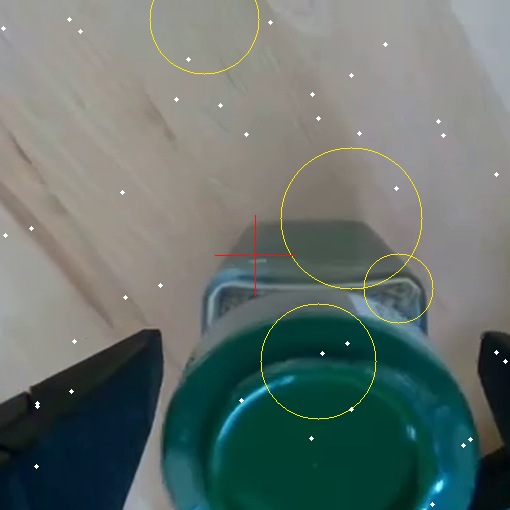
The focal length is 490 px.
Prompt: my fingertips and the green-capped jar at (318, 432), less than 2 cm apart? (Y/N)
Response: N

